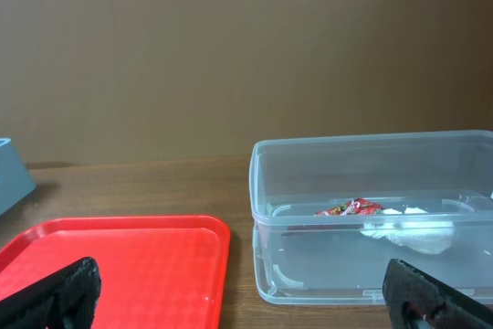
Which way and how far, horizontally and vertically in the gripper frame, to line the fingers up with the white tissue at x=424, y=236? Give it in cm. Move 19.8 centimeters to the right and 13.5 centimeters down.
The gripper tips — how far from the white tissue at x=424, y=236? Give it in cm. Distance from the fingertips to the white tissue at x=424, y=236: 30.6 centimeters.
